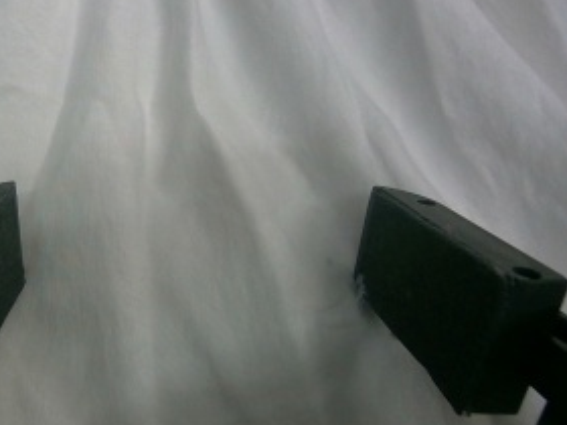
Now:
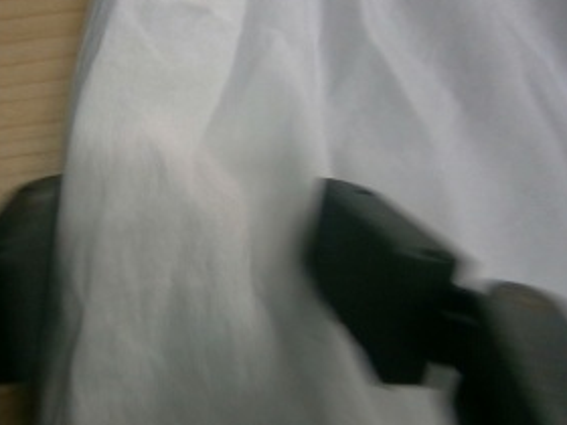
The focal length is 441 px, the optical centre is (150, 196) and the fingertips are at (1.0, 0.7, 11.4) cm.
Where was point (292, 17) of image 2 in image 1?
[117, 80]
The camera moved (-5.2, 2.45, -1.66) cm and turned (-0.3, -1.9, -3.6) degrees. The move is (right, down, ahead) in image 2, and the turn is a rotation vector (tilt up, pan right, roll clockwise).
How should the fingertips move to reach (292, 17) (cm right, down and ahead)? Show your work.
Match in image 1: (117, 80)
Lens distortion: small
Without the rotation = (117, 80) rotated by (0.3, 1.9, 3.6) degrees = (139, 76)
Parallax in x = 139 - 292 = -153 px
Pixels from centre = 139 - 150 = -11 px
Depth = (focal length · move right - pixels from centre · move ahead) / parallax = (441 · (-5.2) - (-11) · (-1.66)) / (-153) = (-2293.2 - 18.26) / (-153) = -2311.46 / (-153) = 15.1 cm
Right of the camera = (x - centre x) · depth / focal length = (292 - 150) · 15.1 / 441 = 4.9 cm
Down from the camera = (y - centre y) · depth / focal length = (17 - 196) · 15.1 / 441 = -6.1 cm
Offset = (right, down, depth) - fingertips = (4.9, -6.1, 15.1) - (1.0, 0.7, 11.4) = (3.9, -6.8, 3.7) cm
Between the fingers? no
